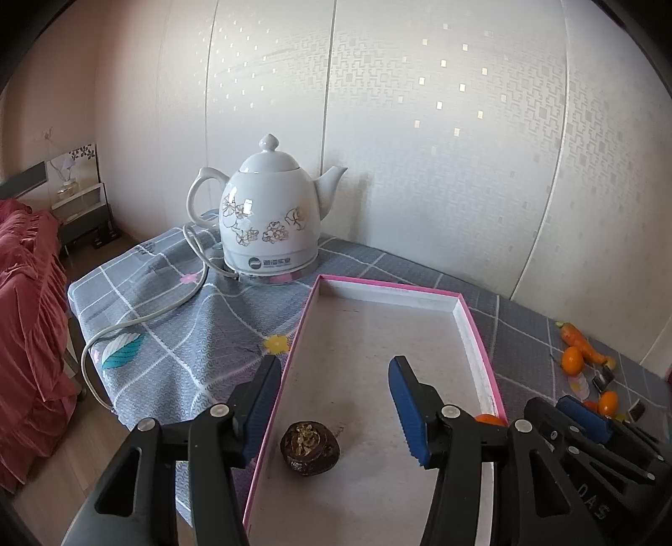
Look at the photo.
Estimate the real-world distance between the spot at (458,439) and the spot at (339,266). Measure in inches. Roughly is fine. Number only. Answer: 14
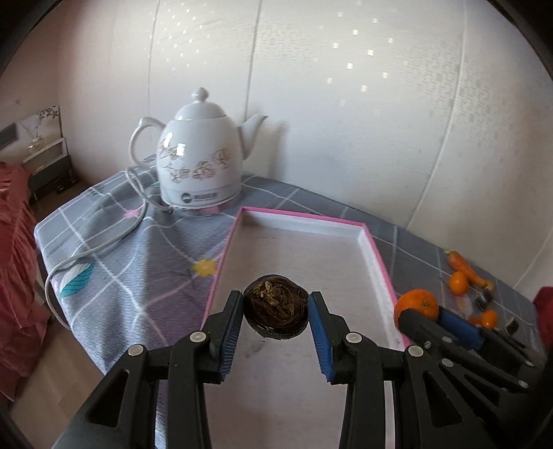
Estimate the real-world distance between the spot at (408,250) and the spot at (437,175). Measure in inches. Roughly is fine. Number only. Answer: 6
